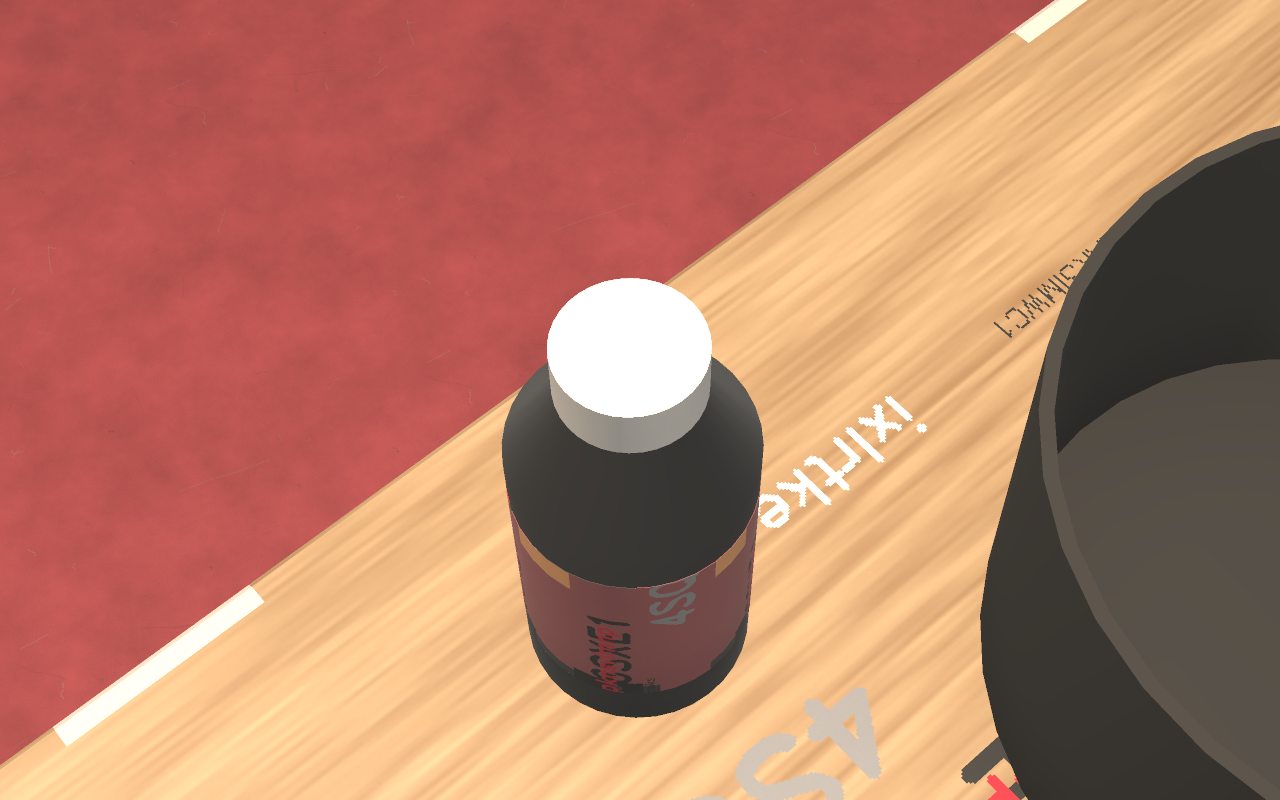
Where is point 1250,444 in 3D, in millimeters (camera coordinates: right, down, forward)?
(150, 11, 453)

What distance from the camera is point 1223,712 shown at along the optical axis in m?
0.418

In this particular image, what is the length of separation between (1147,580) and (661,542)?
143 mm

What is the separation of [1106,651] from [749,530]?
0.252 ft

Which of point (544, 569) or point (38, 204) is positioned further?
point (38, 204)

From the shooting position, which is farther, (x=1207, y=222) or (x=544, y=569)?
(x=1207, y=222)

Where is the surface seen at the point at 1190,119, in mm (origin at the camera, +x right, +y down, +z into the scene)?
(152, -78, 511)

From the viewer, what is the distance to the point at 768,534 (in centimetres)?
44.7

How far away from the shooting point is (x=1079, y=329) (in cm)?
38.8

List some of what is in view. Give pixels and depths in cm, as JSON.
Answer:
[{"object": "bottle", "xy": [634, 501], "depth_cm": 34.7}]

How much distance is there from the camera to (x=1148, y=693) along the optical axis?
324 mm

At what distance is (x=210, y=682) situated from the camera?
430 millimetres

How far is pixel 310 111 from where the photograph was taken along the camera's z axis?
4.875ft

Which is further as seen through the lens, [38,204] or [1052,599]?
[38,204]

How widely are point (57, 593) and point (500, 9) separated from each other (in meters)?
0.602

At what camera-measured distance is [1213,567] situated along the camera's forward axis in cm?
43.7

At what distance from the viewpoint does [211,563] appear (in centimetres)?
128.1

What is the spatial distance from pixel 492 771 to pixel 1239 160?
0.690 feet
